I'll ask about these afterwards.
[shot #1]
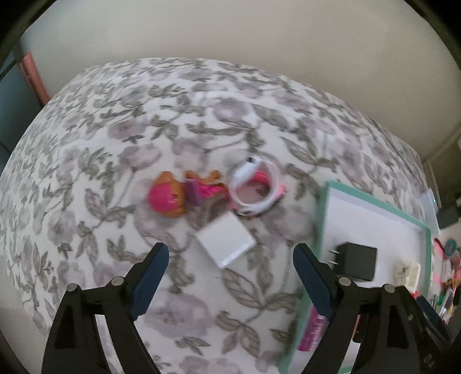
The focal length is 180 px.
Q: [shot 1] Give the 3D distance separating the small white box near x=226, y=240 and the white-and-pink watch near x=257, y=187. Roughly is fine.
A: Measured in 3D, the distance from the small white box near x=226, y=240 to the white-and-pink watch near x=257, y=187 is 3 in.
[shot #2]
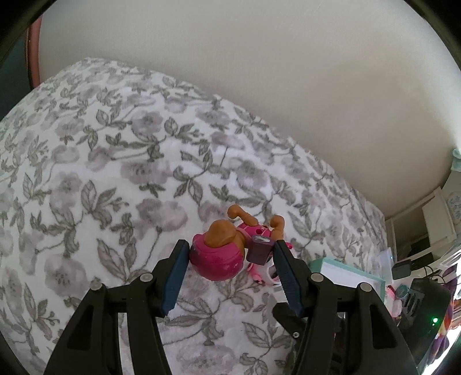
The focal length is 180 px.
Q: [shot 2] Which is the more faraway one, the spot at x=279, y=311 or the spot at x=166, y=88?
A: When the spot at x=279, y=311 and the spot at x=166, y=88 are compared by camera distance, the farther is the spot at x=166, y=88.
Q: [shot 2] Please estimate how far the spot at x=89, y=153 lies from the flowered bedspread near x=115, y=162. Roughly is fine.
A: The estimated distance from the flowered bedspread near x=115, y=162 to the spot at x=89, y=153 is 2 in.
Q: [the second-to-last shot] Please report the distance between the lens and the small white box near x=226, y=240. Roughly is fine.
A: The z-distance from the camera to the small white box near x=226, y=240 is 6 in.
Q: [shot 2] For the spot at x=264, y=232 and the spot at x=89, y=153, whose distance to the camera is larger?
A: Comparing how far the spot at x=264, y=232 and the spot at x=89, y=153 are from the camera, the farther is the spot at x=89, y=153.
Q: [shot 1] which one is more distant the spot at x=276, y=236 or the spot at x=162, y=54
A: Checking the spot at x=276, y=236 against the spot at x=162, y=54, the farther from the camera turns out to be the spot at x=162, y=54.
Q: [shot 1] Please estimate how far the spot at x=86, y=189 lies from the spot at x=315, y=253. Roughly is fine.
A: The straight-line distance between the spot at x=86, y=189 and the spot at x=315, y=253 is 12 in.
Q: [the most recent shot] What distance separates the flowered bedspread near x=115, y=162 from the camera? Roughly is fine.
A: The flowered bedspread near x=115, y=162 has a depth from the camera of 9 in.
